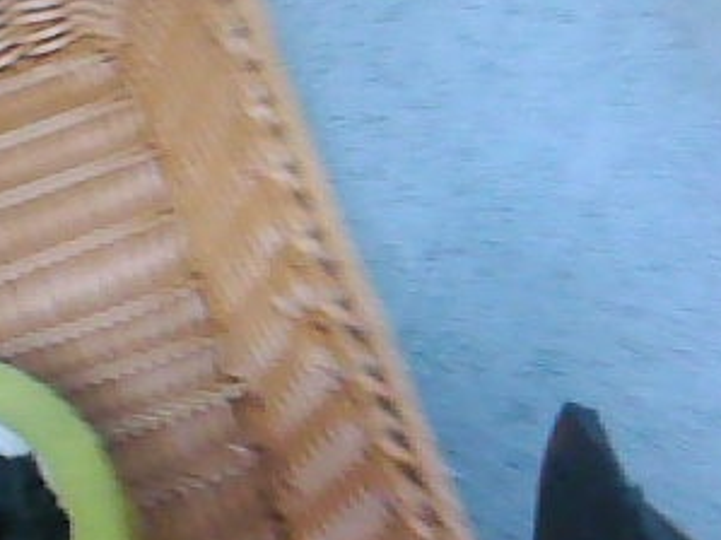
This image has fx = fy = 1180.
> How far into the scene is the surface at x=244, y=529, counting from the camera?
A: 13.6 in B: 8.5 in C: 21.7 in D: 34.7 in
A
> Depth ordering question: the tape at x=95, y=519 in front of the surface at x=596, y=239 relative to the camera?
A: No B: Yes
B
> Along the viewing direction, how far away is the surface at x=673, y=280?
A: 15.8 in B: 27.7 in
A
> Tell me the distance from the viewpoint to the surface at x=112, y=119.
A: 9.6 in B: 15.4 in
B
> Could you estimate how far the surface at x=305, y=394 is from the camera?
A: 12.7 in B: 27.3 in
A
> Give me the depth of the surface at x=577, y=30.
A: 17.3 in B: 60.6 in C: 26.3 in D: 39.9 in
A
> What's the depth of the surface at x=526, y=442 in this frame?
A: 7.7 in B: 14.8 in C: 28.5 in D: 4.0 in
B
